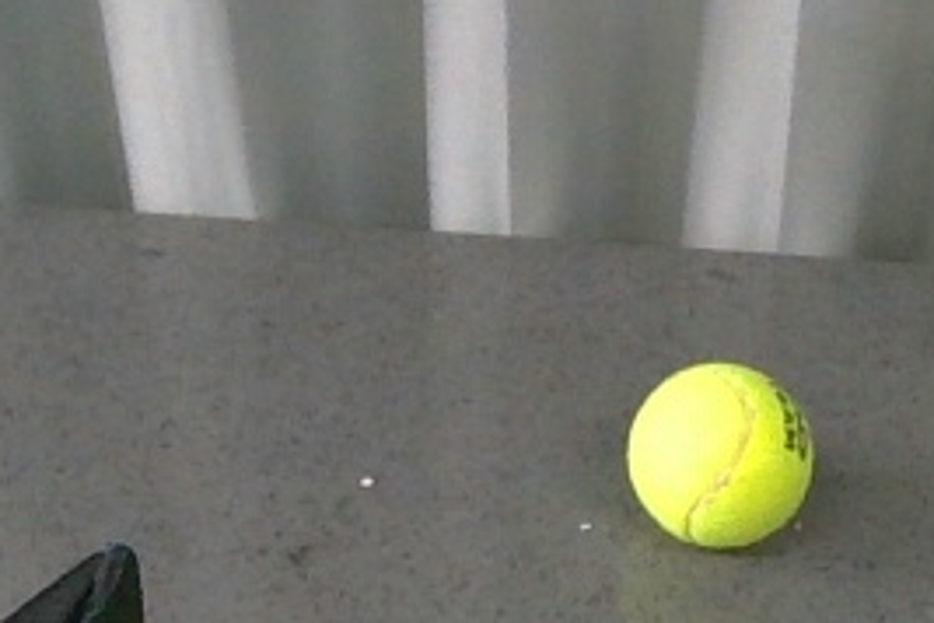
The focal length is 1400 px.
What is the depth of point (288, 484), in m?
0.538
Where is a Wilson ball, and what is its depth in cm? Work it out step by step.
Position in the image: (722, 435)
Endpoints: (655, 390), (786, 521)
Size in pixels = √((786 - 655)² + (521 - 390)²) = 185 px
True size ≈ 6.6 cm
Distance from the camera = focal length · true size / size in pixels = 1400 · 6.6 / 185 = 49.9 cm
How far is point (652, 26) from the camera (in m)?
0.675
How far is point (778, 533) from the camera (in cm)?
52.6
